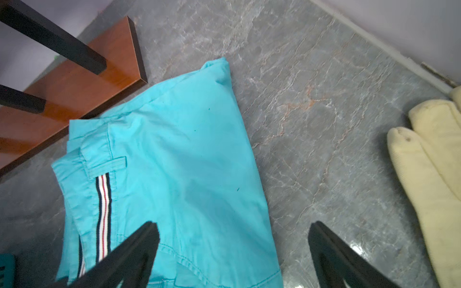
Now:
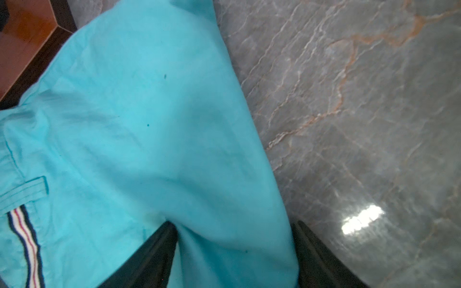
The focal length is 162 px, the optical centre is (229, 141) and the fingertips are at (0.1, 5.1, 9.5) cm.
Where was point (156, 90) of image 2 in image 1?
[202, 114]
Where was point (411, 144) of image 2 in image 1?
[310, 150]
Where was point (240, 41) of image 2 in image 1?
[239, 99]
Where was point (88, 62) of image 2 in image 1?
[166, 98]
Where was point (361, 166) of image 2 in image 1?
[290, 159]
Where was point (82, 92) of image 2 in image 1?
[157, 112]
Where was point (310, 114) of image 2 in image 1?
[269, 135]
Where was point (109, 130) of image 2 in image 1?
[173, 131]
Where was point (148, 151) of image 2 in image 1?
[193, 142]
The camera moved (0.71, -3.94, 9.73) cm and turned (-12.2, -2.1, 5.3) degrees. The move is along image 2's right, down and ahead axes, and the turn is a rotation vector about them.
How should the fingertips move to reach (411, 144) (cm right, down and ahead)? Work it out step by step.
Same point in image 1: (310, 150)
Lens distortion: small
Corrected for the turn = (310, 150) rotated by (12.2, 2.1, -5.3) degrees = (318, 107)
Parallax in x = 318 - 411 = -93 px
Pixels from centre = 318 - 229 = 89 px
Depth = (focal length * move right - pixels from centre * move ahead) / parallax = (162 * 0.71 - 89 * 9.73) / (-93) = (115.02 - 865.97) / (-93) = -750.95 / (-93) = 8.1 cm
Right of the camera = (x - centre x) * depth / focal length = (411 - 229) * 8.1 / 162 = 9.1 cm
Down from the camera = (y - centre y) * depth / focal length = (144 - 141) * 8.1 / 162 = 0.1 cm
Offset = (right, down, depth) - fingertips = (9.1, 0.1, 8.1) - (0.1, 5.1, 9.5) = (9.0, -5.0, -1.4) cm
Between the fingers? no
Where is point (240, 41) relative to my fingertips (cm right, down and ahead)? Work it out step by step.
Same point in image 1: (239, 99)
Lens distortion: small
Corrected for the turn = (239, 99) rotated by (12.2, 2.1, -5.3) degrees = (240, 58)
Parallax in y = 58 - 41 = 17 px
Pixels from centre = 58 - 141 = -83 px
Depth = (focal length * move down - pixels from centre * move ahead) / parallax = (162 * (-3.94) - (-83) * 9.73) / 17 = (-638.28 - (-807.59)) / 17 = 169.31 / 17 = 10.0 cm
Right of the camera ≈ 0.7 cm
Down from the camera ≈ -5.8 cm
Offset = (right, down, depth) - fingertips = (0.7, -5.8, 10.0) - (0.1, 5.1, 9.5) = (0.6, -10.9, 0.5) cm
Between the fingers? no
